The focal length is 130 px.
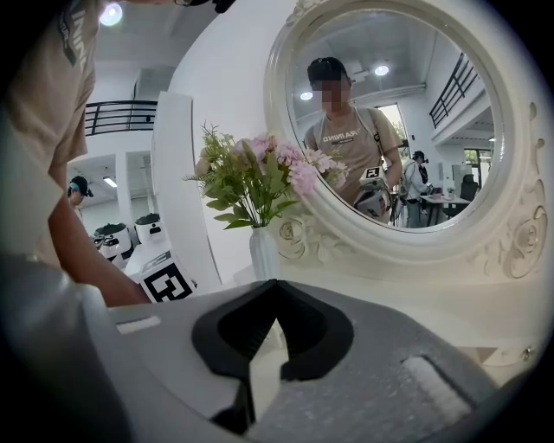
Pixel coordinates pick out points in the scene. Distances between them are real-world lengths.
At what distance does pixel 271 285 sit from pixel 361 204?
0.215 metres

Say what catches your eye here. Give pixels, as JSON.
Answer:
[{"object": "mirror", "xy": [407, 130]}]

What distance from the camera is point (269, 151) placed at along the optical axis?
186mm

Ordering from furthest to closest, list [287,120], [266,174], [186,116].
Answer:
[186,116] → [287,120] → [266,174]

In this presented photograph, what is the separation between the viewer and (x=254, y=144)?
0.193m

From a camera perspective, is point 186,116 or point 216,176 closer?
point 216,176

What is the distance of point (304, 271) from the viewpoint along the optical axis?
0.294 meters

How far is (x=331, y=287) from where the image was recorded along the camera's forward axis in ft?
0.742

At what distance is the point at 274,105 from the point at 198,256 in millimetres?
924

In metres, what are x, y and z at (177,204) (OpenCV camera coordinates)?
(-0.609, -0.084, 0.692)

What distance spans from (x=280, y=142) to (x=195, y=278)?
3.176 ft

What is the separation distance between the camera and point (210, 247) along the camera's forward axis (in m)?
0.866

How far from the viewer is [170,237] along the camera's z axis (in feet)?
2.162

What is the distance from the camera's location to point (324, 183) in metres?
0.235

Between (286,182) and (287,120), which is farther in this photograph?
(287,120)

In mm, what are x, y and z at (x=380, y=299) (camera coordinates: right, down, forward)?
(176, 139, 167)

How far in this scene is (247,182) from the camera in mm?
223

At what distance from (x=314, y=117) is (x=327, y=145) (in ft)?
0.242
